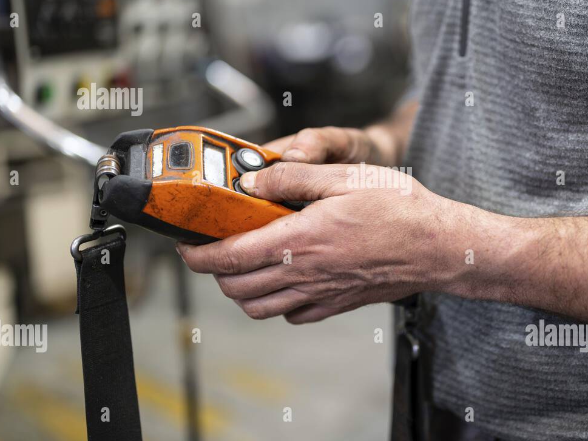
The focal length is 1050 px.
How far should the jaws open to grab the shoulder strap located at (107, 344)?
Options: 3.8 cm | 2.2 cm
3.8 cm
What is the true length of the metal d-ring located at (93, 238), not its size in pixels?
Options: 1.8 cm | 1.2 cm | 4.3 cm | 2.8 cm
4.3 cm
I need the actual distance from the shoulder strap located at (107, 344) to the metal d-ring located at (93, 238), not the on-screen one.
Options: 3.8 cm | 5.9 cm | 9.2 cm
9.2 cm
